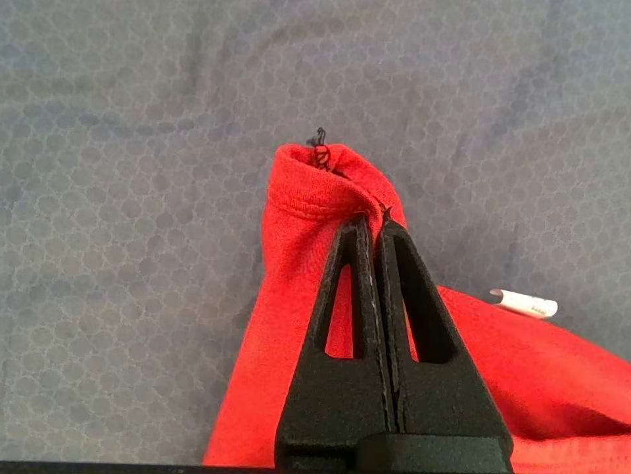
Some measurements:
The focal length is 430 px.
What's the depth of the surface at (x=227, y=83) in this frame?
[A] 17 mm
[B] 178 mm
[C] 37 mm
[D] 81 mm
[B]
What's the depth of the surface at (x=46, y=362) in this frame?
[A] 111 mm
[B] 164 mm
[B]
What's the depth of the surface at (x=572, y=41) in this frame?
[A] 194 mm
[B] 119 mm
[A]
What's the depth of the surface at (x=162, y=237) in this frame?
[A] 172 mm
[B] 85 mm
[A]
What's the depth of the surface at (x=131, y=26) in this frame?
[A] 106 mm
[B] 174 mm
[B]
What's the depth of the surface at (x=119, y=159) in this frame?
[A] 76 mm
[B] 114 mm
[C] 258 mm
[D] 172 mm
[D]
Does the gap between the lens and the surface at (x=244, y=410) exceed 320 mm?
[A] Yes
[B] No
[B]
